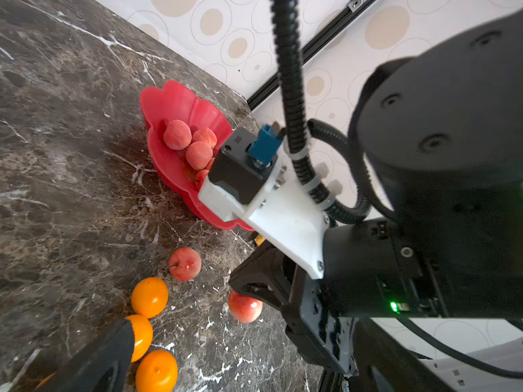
Suppose you stand behind the camera facing the same way. Which shoulder, right or left, is the orange fruit near <149, 297> farther from?
[A] right
[B] left
A
To slide the orange fruit near <149, 297> away from the centre of the photo, which side of it should you push on, right or left?
[A] left
[B] right
B
